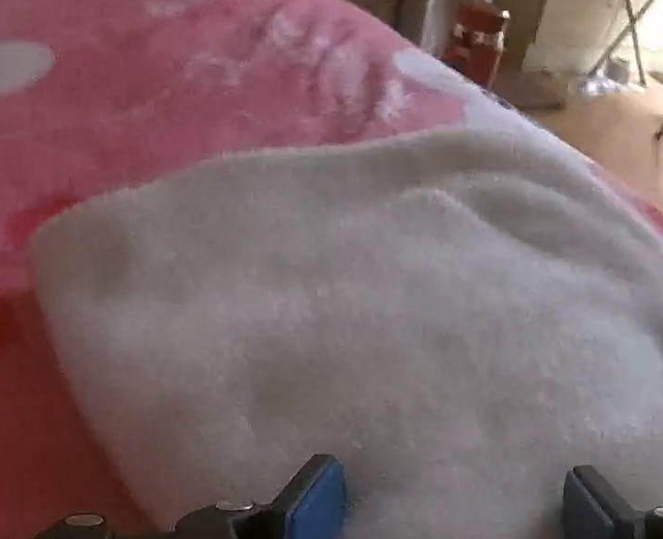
[request] Say the depth of the white fleece garment seen at [360, 304]. (Unit: mm) Number only.
[reply] 220
[request] Estimate the true distance between the spot at pixel [623, 538] and the white fleece garment seen at [360, 304]. (Unit: mm) Number only.
[reply] 131
[request] The spot at pixel [653, 165] is how far from the camera, in mm? Number only.
[reply] 1732
[request] How far is the spot at pixel [526, 98] from where the picture was taken, in mm? Number only.
[reply] 1837
[request] Measure the straight-line distance from the spot at pixel [161, 471] to the spot at pixel [314, 193]. (Unit: mm) Number only.
[reply] 130
[request] Determine the distance from the spot at pixel [396, 480] to the spot at pixel [220, 452]. (Unit: mm) Number only.
[reply] 50
